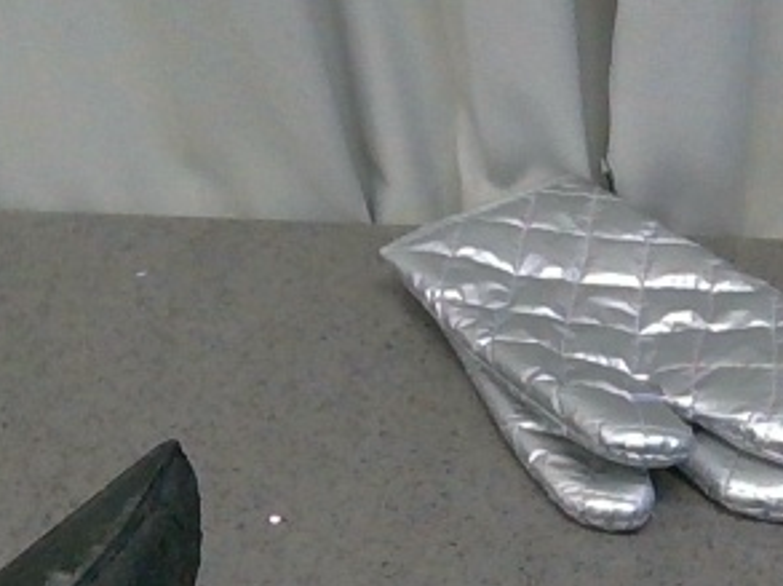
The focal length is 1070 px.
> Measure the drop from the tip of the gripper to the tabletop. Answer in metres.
0.279
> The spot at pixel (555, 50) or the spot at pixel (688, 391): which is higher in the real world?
spot at pixel (555, 50)
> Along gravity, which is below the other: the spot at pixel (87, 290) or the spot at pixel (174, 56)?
spot at pixel (87, 290)
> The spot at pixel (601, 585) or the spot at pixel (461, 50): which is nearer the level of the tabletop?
spot at pixel (601, 585)
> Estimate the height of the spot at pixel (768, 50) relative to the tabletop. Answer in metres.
0.128
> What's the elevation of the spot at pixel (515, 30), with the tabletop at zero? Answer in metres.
0.137
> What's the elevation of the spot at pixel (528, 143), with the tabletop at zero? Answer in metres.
0.062
